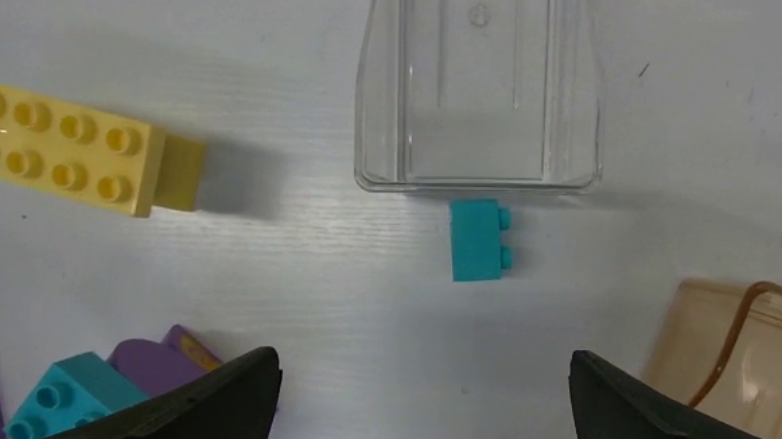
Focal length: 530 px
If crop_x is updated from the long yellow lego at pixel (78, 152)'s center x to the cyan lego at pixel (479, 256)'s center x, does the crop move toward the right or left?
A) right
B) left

A) right

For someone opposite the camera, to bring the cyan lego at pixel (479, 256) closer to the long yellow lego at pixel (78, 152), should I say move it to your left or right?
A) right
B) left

A) right

